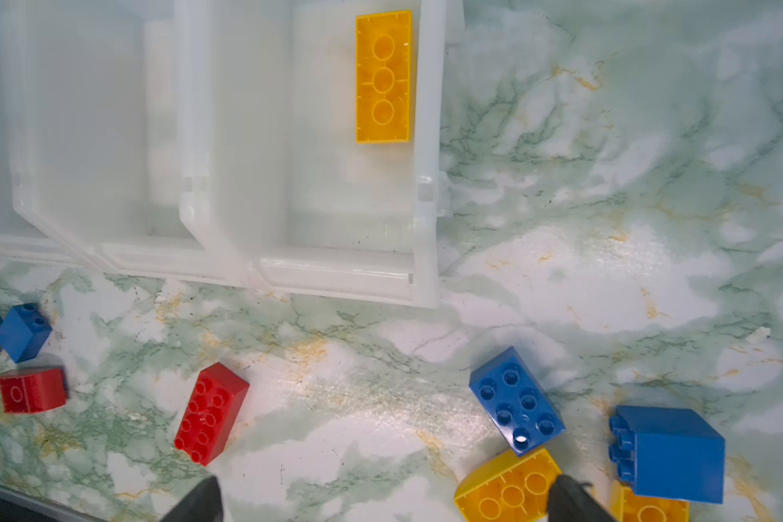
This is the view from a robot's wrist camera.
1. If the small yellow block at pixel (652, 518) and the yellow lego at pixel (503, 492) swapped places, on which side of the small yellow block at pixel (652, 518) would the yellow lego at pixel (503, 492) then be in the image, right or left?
right
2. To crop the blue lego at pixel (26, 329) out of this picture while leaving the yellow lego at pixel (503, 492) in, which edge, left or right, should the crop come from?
left
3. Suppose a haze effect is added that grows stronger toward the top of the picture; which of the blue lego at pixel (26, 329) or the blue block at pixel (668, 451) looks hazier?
the blue lego
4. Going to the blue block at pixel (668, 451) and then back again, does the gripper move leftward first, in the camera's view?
no
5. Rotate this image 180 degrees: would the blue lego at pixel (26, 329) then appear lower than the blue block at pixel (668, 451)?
yes
